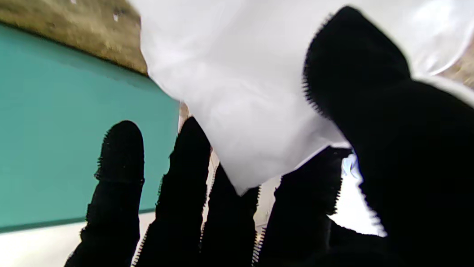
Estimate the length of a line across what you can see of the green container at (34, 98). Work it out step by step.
Physical span ≈ 14.4 cm
Edge pixels: (58, 44), (58, 223)
Apparent span = 223 - 44 = 179 px
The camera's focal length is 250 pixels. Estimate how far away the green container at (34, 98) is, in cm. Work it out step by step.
Distance from the camera = focal length · physical span / apparent span = 250 · 14.4 / 179 = 20.1 cm
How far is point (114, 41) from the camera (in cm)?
19.2
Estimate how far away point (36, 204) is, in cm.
18.5
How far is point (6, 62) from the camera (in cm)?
17.3
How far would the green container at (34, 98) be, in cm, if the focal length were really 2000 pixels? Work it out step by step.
Distance from the camera = focal length · physical span / apparent span = 2000 · 14.4 / 179 = 160.9 cm
